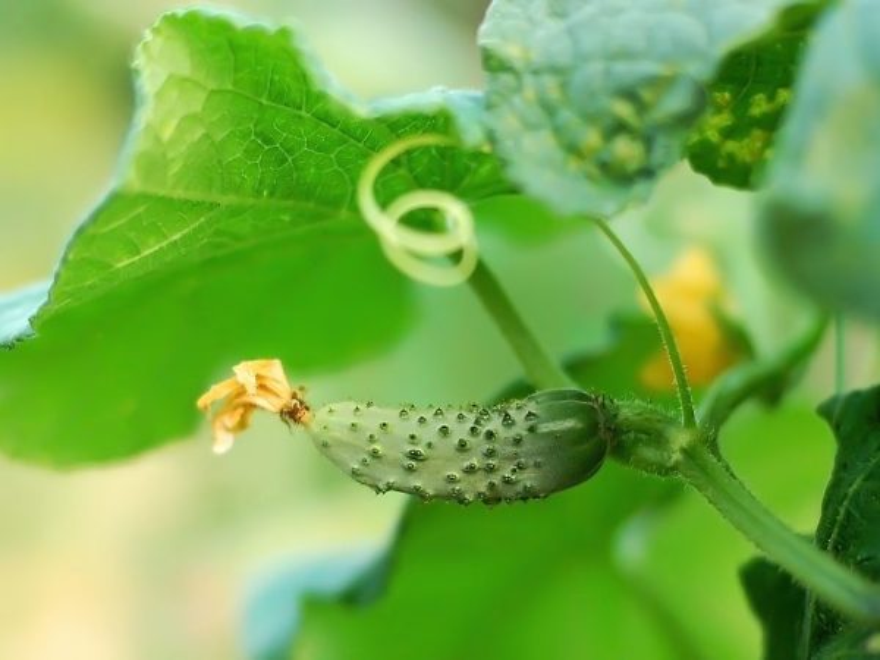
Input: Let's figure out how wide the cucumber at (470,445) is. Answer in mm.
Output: 17 millimeters.
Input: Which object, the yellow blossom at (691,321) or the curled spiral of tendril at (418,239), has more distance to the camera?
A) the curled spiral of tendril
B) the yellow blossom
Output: B
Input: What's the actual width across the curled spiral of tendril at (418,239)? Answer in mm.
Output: 19 millimeters.
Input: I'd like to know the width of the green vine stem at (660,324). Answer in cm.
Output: 0.2 centimeters.
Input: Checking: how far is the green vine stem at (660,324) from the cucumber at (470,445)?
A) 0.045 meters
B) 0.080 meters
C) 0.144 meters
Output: A
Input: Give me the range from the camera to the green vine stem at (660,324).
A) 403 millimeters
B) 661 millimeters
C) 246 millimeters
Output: A
